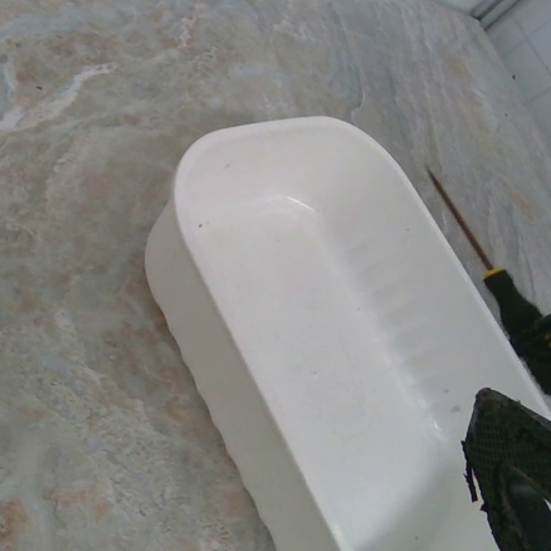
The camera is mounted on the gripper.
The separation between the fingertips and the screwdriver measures 32.1 centimeters.
